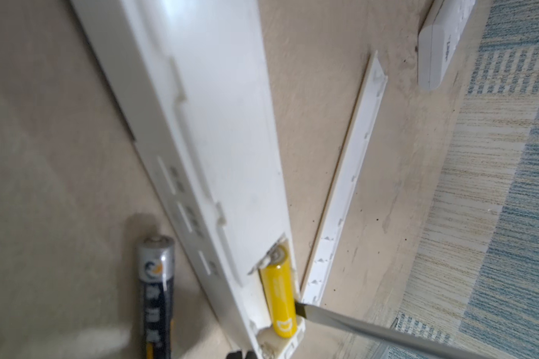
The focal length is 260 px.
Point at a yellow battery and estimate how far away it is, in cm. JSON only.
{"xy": [277, 273], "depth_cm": 8.6}
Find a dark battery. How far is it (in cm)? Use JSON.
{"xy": [156, 248], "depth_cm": 6.8}
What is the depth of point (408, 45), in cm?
19.1
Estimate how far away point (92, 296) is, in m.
0.067
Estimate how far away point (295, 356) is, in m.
0.181
